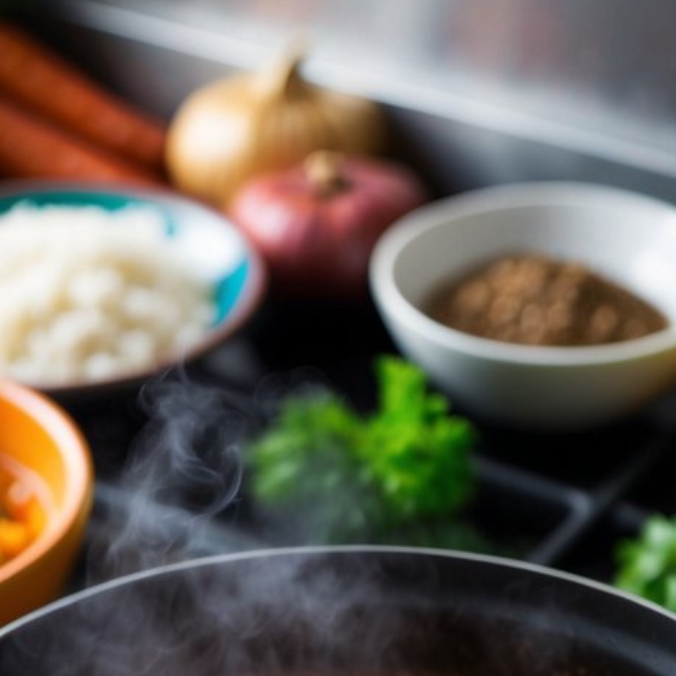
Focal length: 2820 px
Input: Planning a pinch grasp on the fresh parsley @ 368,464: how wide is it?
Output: about 3.1 inches
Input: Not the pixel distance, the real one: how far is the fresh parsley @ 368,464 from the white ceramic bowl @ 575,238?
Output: about 6.6 inches
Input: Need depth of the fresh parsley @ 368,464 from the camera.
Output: about 39.4 inches
